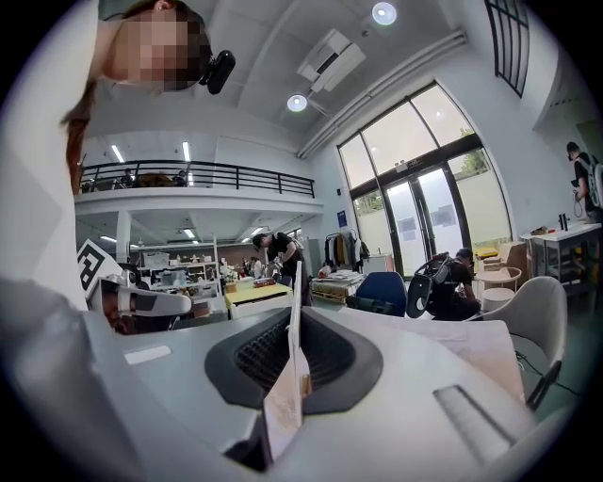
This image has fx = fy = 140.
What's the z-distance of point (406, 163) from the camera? Somewhere near 2.6 m.
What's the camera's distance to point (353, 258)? Looks like 3.4 m.
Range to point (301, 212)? Roughly 4.3 m from the viewpoint.
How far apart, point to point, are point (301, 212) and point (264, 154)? About 2.4 m.
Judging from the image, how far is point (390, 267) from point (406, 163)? It's about 2.5 m.
